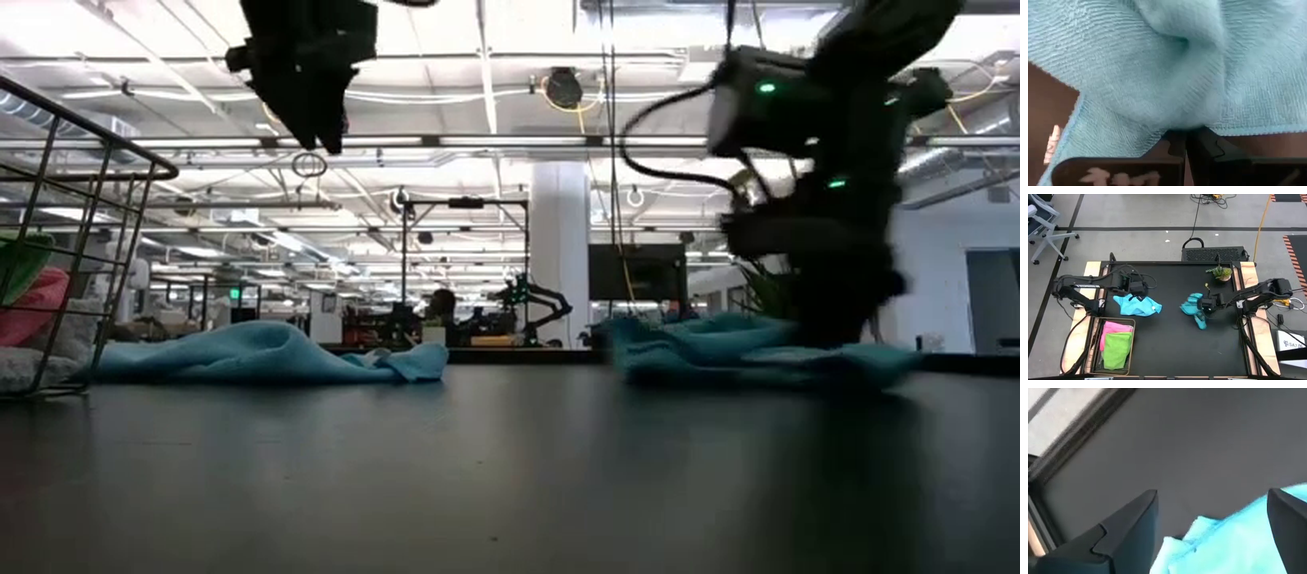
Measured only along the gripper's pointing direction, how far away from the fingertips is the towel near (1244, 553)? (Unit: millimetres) 129
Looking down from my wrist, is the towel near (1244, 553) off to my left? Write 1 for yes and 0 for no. 0
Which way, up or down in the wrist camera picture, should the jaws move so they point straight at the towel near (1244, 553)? down
